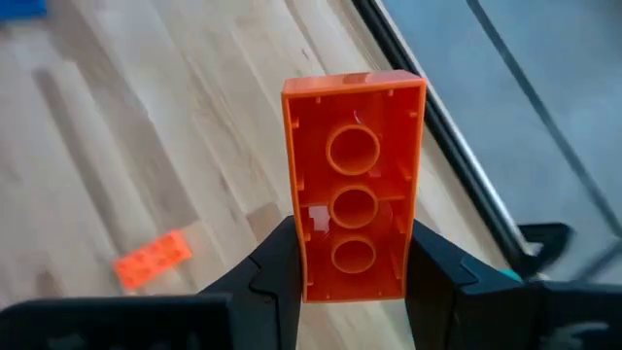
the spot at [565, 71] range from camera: 1855 millimeters
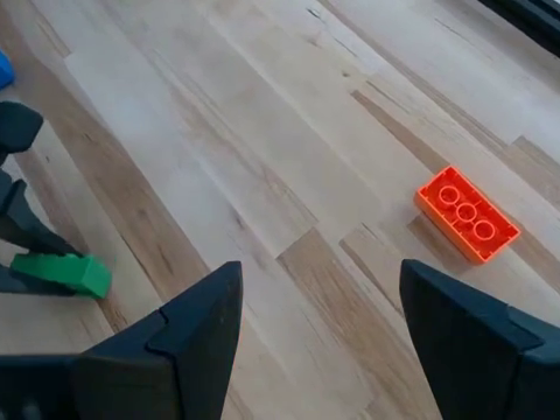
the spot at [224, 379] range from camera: 88 millimeters
